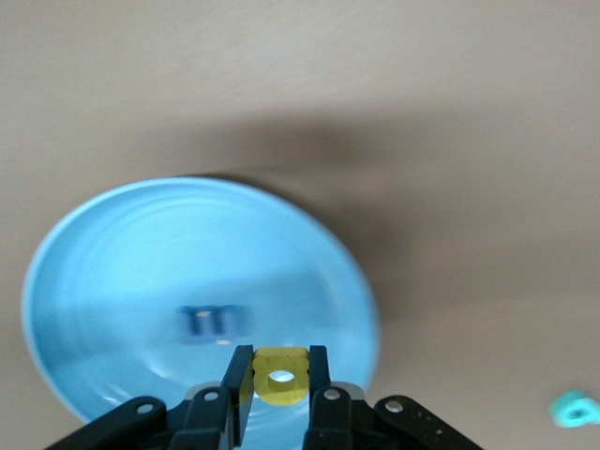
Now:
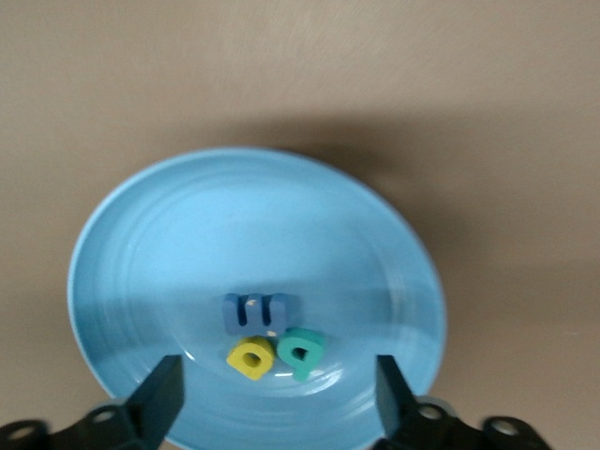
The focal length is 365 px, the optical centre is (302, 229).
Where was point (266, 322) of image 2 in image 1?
[219, 332]
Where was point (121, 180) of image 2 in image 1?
[75, 203]
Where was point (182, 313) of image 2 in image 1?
[139, 325]
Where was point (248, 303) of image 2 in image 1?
[202, 314]
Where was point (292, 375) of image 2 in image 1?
hidden
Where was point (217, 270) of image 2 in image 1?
[170, 284]
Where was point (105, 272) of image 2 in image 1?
[62, 290]
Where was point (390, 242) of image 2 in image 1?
[323, 257]
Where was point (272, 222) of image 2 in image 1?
[218, 240]
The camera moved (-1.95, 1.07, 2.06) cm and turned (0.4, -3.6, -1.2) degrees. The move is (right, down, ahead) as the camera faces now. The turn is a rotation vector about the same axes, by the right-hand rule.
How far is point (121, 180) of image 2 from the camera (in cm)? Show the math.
Match in image 1: (75, 203)
Lens distortion: small
With the camera's turn undone = (75, 203) rotated by (-0.4, 3.6, 1.2) degrees = (106, 202)
Disparity in y = 202 − 180 = 22 px
Pixels from centre = 202 − 229 = -27 px
Depth = (focal length × move down − pixels from centre × move ahead) ÷ disparity = (365 × 1.07 − (-27) × 2.06) ÷ 22 = (390.55 − (-55.62)) ÷ 22 = 446.17 ÷ 22 = 20.3 cm
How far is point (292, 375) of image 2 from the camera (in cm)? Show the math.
Match in image 1: hidden, so can't triangulate
Depth ≈ 22.3 cm
